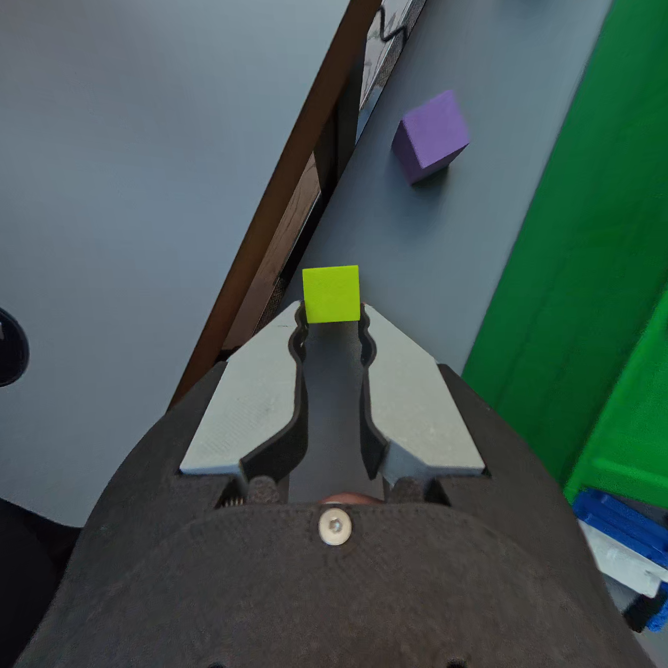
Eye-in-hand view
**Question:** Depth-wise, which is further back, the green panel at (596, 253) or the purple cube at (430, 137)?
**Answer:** the purple cube

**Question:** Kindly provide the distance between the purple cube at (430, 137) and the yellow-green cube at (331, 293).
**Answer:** approx. 0.088 m

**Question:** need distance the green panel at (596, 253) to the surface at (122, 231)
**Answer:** approx. 0.174 m

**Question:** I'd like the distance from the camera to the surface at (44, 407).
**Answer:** approx. 0.118 m

